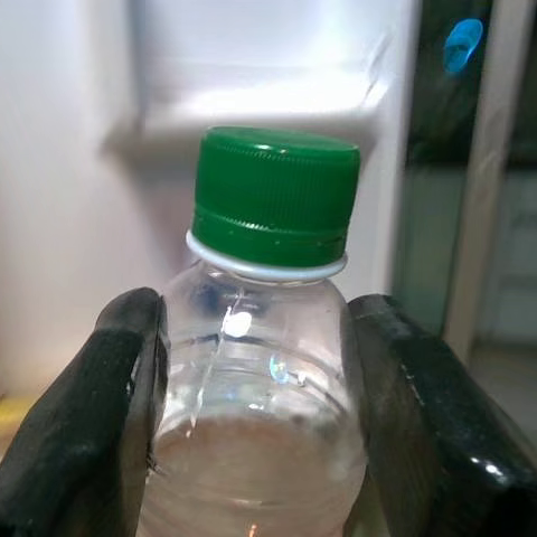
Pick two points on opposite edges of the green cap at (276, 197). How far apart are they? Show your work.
Actual size ≈ 2.8 cm
Edges: (195, 189), (353, 206)
Size in the image = √((353 - 195)² + (206 - 189)²) = 159 px
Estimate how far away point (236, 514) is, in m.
0.096
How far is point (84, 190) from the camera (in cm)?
28.7
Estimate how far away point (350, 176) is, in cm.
7.6
